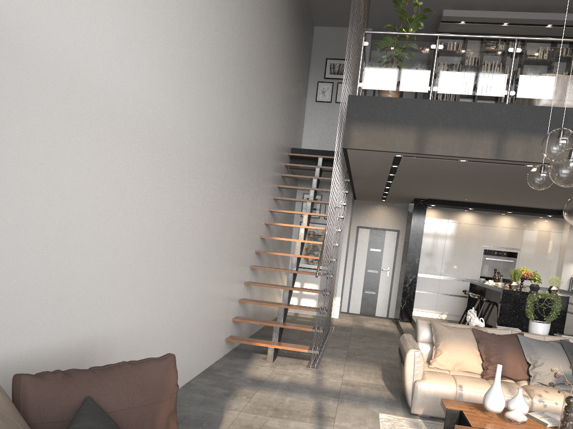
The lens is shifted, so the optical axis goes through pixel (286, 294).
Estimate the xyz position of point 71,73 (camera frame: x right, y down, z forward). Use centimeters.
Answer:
(-110, -113, 251)

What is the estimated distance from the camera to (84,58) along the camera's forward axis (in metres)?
2.61

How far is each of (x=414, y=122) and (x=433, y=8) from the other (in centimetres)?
477

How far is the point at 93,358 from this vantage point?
120 inches

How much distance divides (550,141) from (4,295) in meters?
3.37

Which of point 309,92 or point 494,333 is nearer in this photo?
point 494,333

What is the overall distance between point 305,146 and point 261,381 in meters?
6.53

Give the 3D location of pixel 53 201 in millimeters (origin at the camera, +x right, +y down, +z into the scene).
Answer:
(-1187, -474, 2501)

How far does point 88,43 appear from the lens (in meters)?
2.63

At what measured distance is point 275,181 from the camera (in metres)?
8.03

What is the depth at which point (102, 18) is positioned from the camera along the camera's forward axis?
273 centimetres

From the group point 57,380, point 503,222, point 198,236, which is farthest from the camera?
point 503,222

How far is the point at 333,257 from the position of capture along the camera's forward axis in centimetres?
710

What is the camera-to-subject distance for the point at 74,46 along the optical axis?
2.51m

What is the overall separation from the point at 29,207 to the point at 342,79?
8.99 meters

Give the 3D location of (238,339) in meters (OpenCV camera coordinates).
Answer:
(-0.60, 0.57, 6.16)

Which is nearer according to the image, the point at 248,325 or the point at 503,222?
the point at 248,325

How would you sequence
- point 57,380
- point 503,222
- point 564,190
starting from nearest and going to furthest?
point 57,380 → point 564,190 → point 503,222

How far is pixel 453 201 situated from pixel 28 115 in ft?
28.4

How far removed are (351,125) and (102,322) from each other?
12.5 ft

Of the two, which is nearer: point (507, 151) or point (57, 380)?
point (57, 380)

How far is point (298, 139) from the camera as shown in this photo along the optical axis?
32.1 feet

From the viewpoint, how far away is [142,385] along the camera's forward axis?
2.18 metres
